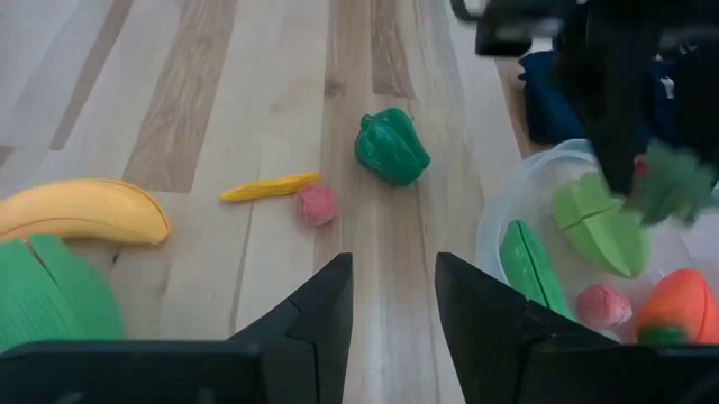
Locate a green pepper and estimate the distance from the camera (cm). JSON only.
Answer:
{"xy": [391, 146], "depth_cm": 25.1}

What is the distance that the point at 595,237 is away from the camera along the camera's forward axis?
248mm

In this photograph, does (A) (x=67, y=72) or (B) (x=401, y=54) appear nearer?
(A) (x=67, y=72)

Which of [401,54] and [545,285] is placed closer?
[545,285]

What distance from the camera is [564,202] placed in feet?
0.876

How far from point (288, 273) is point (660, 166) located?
21.5 cm

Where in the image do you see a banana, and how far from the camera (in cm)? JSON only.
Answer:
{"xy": [84, 213], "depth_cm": 20.3}

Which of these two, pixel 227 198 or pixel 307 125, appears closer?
pixel 227 198

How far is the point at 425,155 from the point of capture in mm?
261

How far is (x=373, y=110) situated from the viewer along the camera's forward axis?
12.48 inches

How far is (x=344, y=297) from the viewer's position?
82 mm

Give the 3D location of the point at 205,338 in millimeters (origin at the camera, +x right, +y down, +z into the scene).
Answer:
(-90, 77, 209)

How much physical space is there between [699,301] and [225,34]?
16.27 inches

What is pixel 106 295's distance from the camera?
7.47 inches

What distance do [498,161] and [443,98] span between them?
0.079 meters

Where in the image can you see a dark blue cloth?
(551,95)

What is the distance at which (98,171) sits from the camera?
9.73 inches

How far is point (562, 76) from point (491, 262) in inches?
4.25

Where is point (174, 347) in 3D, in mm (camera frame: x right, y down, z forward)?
(-18, 14, 35)

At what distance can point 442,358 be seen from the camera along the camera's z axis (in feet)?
0.744
